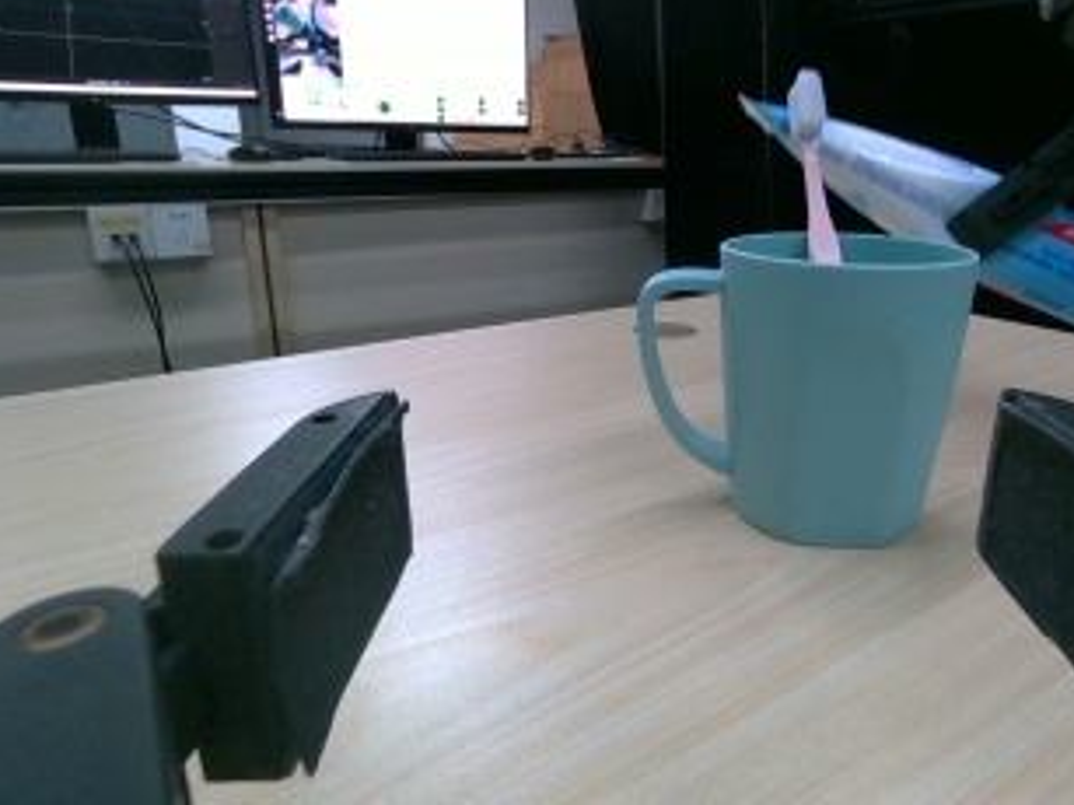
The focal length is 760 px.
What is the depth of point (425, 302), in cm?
158.2
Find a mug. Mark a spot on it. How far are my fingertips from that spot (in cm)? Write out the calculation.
Where the fingertips would meet: at (684, 436), depth ≈ 11.4 cm
Mug: at (830, 393), depth ≈ 24.3 cm
Ahead = object depth - fingertip depth = 24.3 - 11.4 = 12.9 cm
Right of the fingertips ≈ 5.8 cm
Down from the fingertips ≈ -0.5 cm
Distance = √(ahead² + right² + down²) = √(12.9² + 5.8² + (-0.5)²) = 14.2 cm
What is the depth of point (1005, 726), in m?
0.186
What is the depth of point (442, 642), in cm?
21.5
